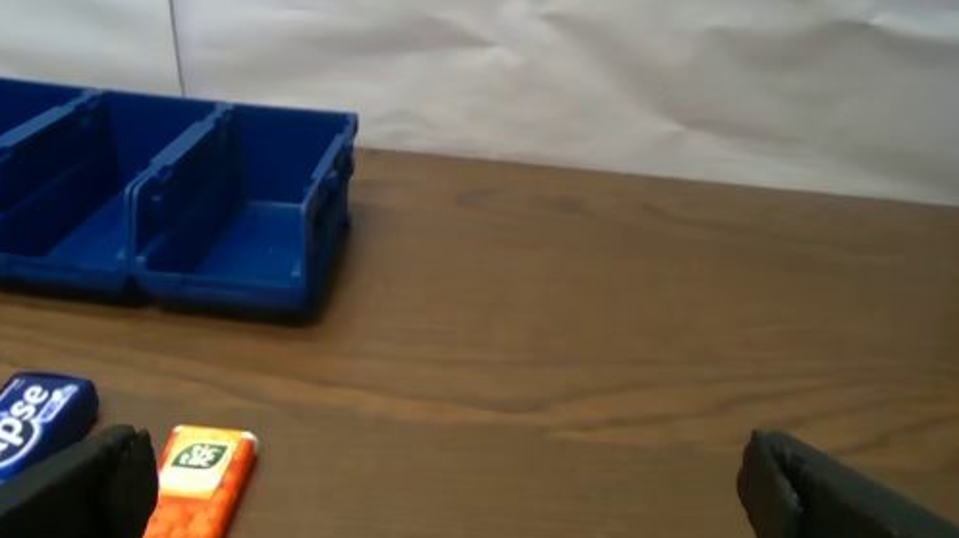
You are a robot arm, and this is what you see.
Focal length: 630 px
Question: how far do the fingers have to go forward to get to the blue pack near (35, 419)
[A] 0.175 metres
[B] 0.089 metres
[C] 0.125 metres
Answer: [C]

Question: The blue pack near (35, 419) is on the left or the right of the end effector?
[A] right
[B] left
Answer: [B]

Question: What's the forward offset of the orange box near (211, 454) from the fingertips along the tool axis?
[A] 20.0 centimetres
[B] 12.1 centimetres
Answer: [B]

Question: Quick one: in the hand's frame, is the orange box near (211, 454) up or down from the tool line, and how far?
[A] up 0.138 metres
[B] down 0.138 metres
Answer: [B]

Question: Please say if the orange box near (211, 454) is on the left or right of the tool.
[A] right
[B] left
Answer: [B]

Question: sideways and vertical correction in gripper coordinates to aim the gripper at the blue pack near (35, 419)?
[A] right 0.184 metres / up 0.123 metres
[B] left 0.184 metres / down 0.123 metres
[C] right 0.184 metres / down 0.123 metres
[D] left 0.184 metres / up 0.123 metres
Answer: [B]

